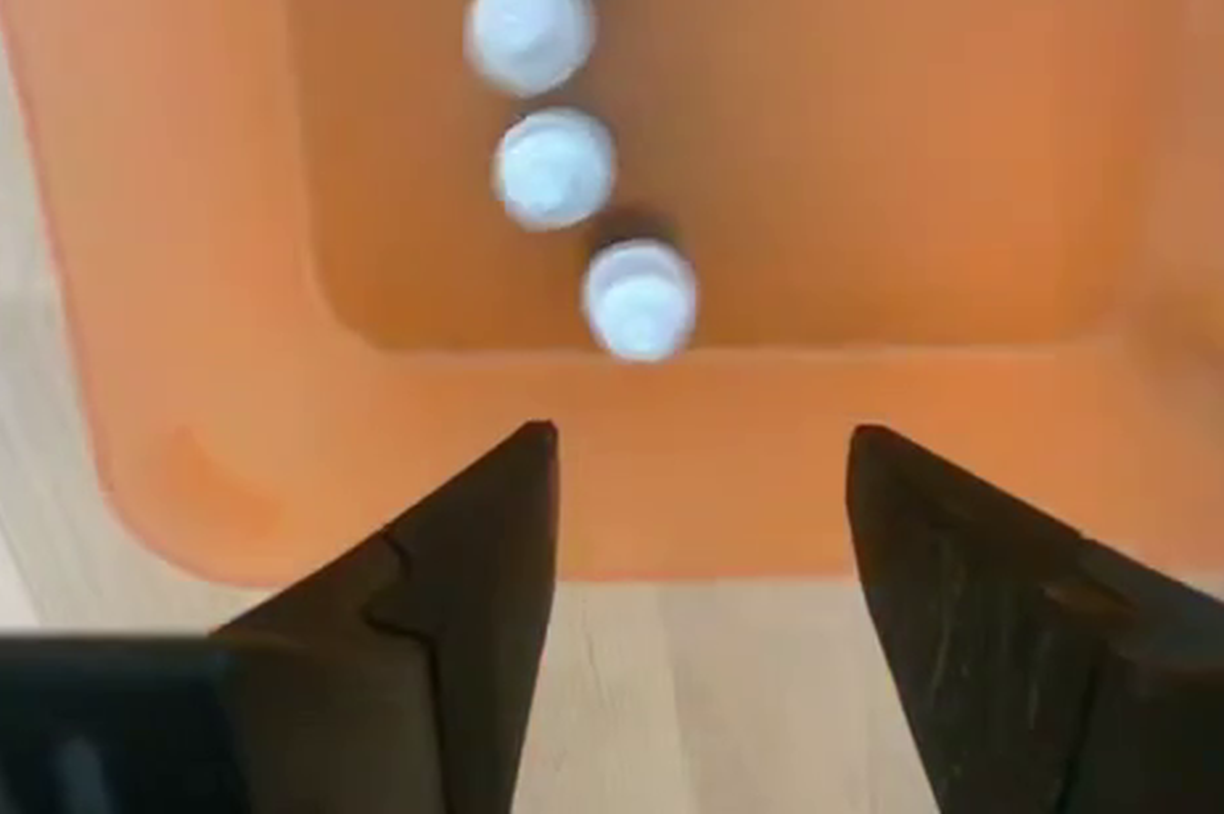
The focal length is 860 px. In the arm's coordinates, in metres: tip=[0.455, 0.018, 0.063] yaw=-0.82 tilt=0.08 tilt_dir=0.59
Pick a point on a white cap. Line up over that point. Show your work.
White cap: at (641, 281)
Spot straight below the gripper: (676, 329)
Gap right in the image ≈ -0.009 m
Gap up in the image ≈ 0.018 m
Image right, in the arm's axes = (cos(yaw), sin(yaw)) = (cos(-0.82), sin(-0.82)) = (0.682, -0.731)
Image up, in the arm's axes = (-sin(yaw), cos(yaw)) = (0.731, 0.682)
Move = gap right × image right + gap up × image up = -0.009 × (0.682, -0.731) + 0.018 × (0.731, 0.682) = (0.007, 0.019) m
Target = tip + move = (0.455, 0.018) + (0.007, 0.019) = (0.462, 0.037) m
Distance to move = √(0.007² + 0.019²) = 0.02025 m
Lined up before the move (within 0.02 m)? 0.02025 ≥ 0.02, so no
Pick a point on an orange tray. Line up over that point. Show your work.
Orange tray: at (1040, 154)
Spot straight below the gripper: (676, 329)
Gap right in the image ≈ 0.073 m
Gap up in the image ≈ 0.037 m
Image right, in the arm's axes = (cos(yaw), sin(yaw)) = (cos(-0.82), sin(-0.82)) = (0.682, -0.731)
Image up, in the arm's axes = (-sin(yaw), cos(yaw)) = (0.731, 0.682)
Move = gap right × image right + gap up × image up = 0.073 × (0.682, -0.731) + 0.037 × (0.731, 0.682) = (0.077, -0.028) m
Target = tip + move = (0.455, 0.018) + (0.077, -0.028) = (0.532, -0.010) m
Distance to move = √(0.077² + (-0.028)²) = 0.082 m
Lined up before the move (within 0.02 m)? 0.082 ≥ 0.02, so no
